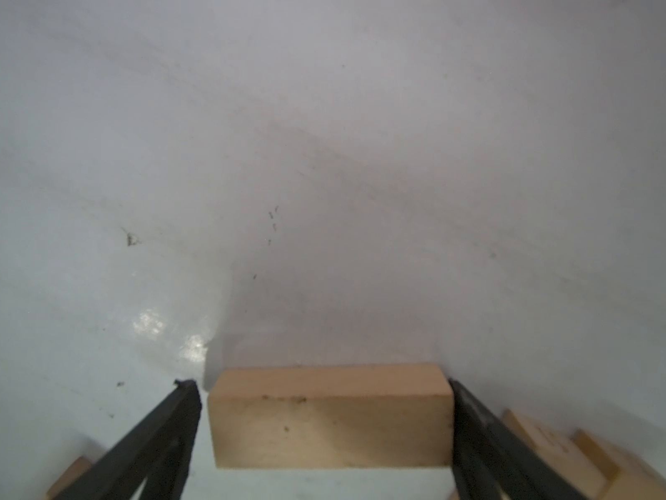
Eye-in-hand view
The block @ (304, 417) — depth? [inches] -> 3.3 in.
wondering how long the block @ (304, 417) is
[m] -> 0.073 m.
